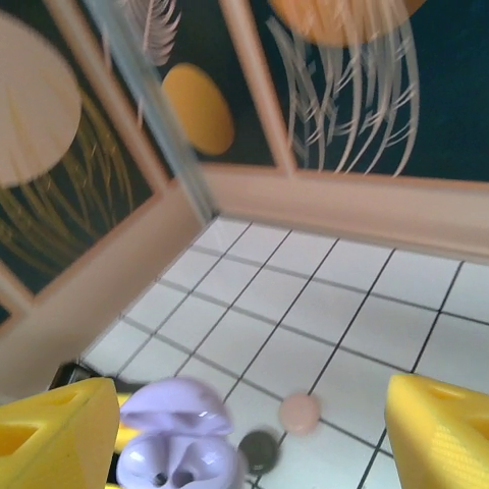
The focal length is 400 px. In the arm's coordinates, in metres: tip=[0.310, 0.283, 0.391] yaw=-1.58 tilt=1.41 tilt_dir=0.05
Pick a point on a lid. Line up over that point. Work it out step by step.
Lid: at (175, 404)
Going straight down, the gripper lands: below the picture
Gap right in the picture ≈ -0.042 m
Gap up in the picture ≈ 0.030 m
Picture right, in the arm's axes = (cos(yaw), sin(yaw)) = (cos(-1.58), sin(-1.58)) = (-0.009, -1.000)
Picture up, in the arm's axes = (-sin(yaw), cos(yaw)) = (1.000, -0.009)
Move = gap right × picture right + gap up × picture up = -0.042 × (-0.009, -1.000) + 0.030 × (1.000, -0.009) = (0.030, 0.042) m
Goal = tip + move = (0.310, 0.283) + (0.030, 0.042) = (0.340, 0.325) m
Length of the move = √(0.030² + 0.042²) = 0.052 m
Lined up before moving (within 0.02 m)? 0.052 ≥ 0.02, so no
